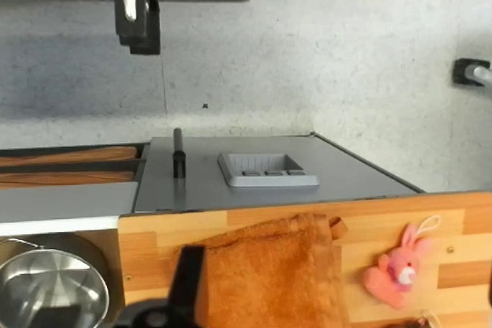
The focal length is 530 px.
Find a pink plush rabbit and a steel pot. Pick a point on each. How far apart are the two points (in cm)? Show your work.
Pink plush rabbit: at (389, 277), depth ≈ 54.4 cm
Steel pot: at (54, 273), depth ≈ 56.3 cm
Offset in the image plane ≈ 35.4 cm
Depth offset = 56.3 − 54.4 = 1.9 cm
Straight-line distance = √(offset in the image plane² + depth offset²) = √(35.4² + 1.9²) = 35.5 cm
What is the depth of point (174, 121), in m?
1.046
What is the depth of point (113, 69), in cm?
100.2
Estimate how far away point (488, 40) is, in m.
1.089
